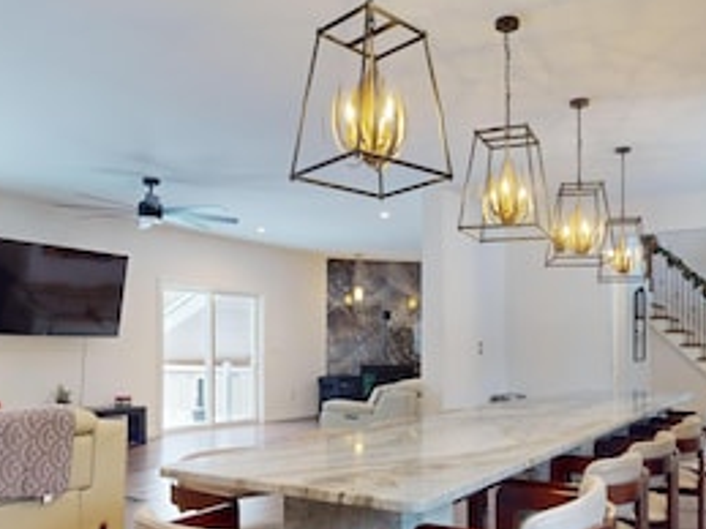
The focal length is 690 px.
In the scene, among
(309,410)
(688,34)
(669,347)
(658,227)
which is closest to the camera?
(688,34)

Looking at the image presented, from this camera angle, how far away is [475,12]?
3168 millimetres

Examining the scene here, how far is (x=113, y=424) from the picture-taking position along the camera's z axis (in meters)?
3.91

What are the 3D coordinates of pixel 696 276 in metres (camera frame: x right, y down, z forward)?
(4.77, 0.17, 9.09)

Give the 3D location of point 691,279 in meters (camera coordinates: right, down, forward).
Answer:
(4.62, 0.21, 8.96)

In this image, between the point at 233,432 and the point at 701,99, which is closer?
the point at 701,99

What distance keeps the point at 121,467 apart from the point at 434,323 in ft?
10.5

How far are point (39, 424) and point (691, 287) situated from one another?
8191mm

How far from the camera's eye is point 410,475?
70.2 inches

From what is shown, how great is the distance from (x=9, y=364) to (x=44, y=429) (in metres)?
4.29

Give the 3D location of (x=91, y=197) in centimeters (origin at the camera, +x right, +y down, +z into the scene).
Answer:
(-257, -62, 752)

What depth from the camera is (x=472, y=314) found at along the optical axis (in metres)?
6.79

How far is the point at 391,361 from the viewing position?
11523 millimetres

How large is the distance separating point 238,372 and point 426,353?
4.42 metres

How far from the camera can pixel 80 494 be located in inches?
146

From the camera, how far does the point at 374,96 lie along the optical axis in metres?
2.18

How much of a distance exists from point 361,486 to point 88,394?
7.05 metres

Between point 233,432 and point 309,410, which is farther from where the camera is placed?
point 309,410

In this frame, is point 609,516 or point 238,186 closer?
point 609,516

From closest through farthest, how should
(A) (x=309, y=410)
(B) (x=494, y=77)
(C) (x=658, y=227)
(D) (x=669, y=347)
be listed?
(B) (x=494, y=77)
(C) (x=658, y=227)
(D) (x=669, y=347)
(A) (x=309, y=410)

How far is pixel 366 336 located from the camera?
1145 cm

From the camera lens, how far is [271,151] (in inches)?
219

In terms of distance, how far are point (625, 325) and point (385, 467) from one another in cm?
572
